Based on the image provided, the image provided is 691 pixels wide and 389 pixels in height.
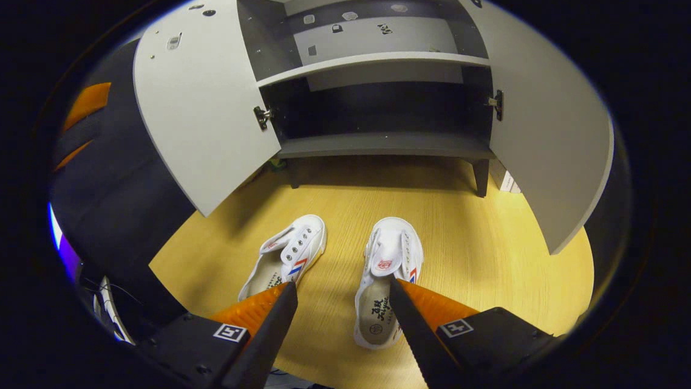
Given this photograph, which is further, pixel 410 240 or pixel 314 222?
pixel 314 222

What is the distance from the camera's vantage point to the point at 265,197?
51.8cm

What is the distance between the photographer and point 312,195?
1.592 feet

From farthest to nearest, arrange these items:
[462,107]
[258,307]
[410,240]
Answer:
[462,107] > [410,240] > [258,307]

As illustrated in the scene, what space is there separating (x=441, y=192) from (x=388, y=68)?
0.453 meters

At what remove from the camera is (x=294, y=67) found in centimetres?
45.7

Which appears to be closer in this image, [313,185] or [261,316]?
[261,316]

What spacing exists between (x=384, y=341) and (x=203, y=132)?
16.45 inches

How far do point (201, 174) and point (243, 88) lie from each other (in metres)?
0.212

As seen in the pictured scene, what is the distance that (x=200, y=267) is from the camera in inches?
13.74

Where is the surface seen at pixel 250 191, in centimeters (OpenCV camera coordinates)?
(-30.2, -1.1, 56.1)

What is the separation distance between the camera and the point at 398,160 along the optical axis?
54.7 centimetres

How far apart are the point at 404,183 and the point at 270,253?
35.4 centimetres

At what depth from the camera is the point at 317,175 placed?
552 millimetres

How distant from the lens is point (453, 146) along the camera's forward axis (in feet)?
1.045

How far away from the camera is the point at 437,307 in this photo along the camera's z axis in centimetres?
9.1

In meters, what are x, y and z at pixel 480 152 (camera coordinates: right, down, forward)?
(0.249, -0.088, 0.283)

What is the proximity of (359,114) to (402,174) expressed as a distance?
27.2 cm

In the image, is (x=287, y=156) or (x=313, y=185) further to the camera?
(x=313, y=185)

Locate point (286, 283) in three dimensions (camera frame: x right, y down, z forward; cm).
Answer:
(-4.9, 8.5, 14.0)

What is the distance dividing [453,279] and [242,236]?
462 mm

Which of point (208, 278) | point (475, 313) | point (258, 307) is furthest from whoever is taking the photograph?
point (208, 278)

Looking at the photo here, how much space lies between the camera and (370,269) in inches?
8.55
